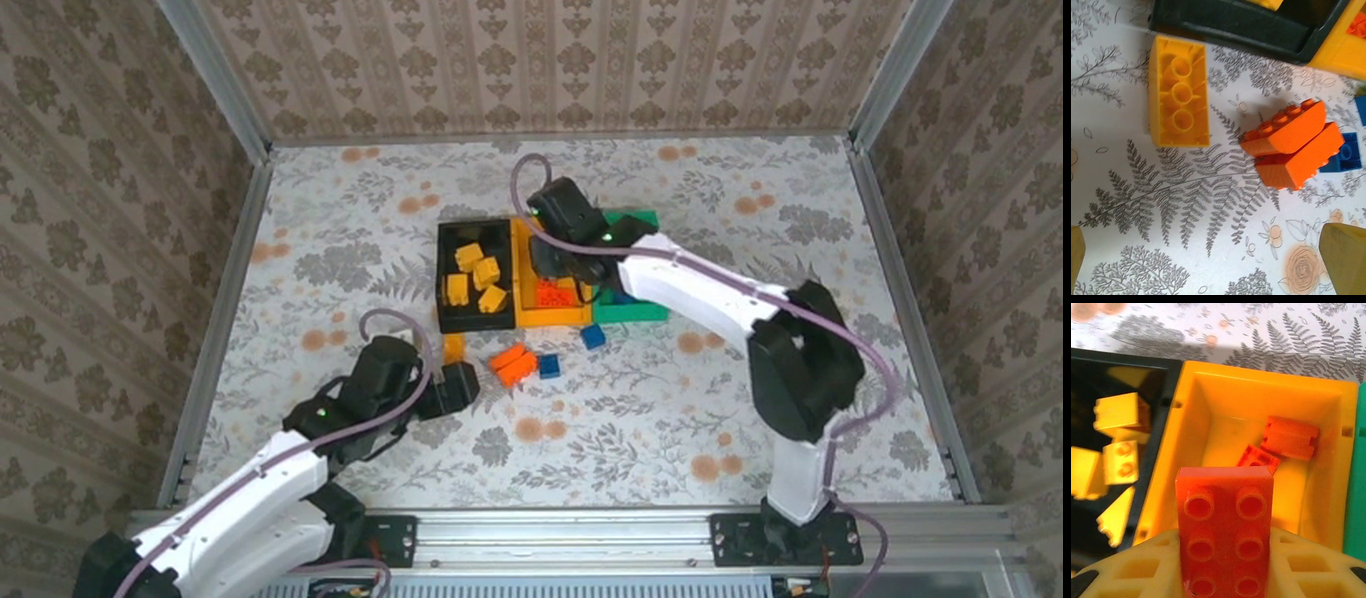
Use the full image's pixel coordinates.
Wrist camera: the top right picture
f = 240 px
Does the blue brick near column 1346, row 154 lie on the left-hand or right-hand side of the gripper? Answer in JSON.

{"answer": "right"}

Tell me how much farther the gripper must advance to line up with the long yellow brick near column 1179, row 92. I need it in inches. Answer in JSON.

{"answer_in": 2.9}

